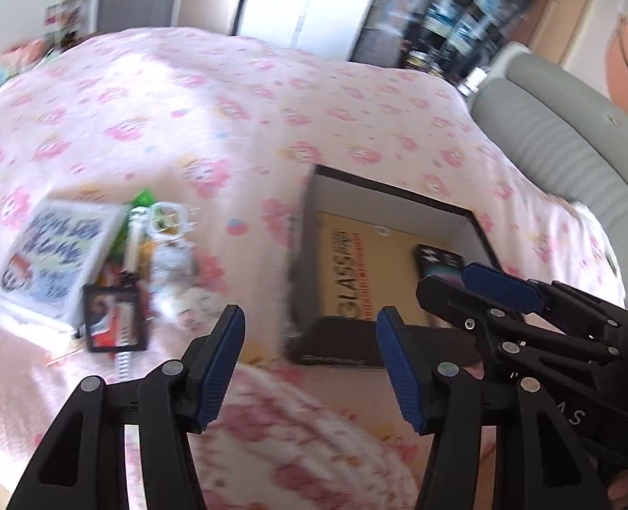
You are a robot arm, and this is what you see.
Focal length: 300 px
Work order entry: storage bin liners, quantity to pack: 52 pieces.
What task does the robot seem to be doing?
It seems to be sorting small items on a bed into an open box.
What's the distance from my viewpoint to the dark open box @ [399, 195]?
About 0.421 metres
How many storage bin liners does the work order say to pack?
The work order says to pack 52 pieces.
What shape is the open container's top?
Roughly rectangular
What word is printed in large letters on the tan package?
GLASS
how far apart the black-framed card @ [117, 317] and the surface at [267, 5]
About 1.978 metres
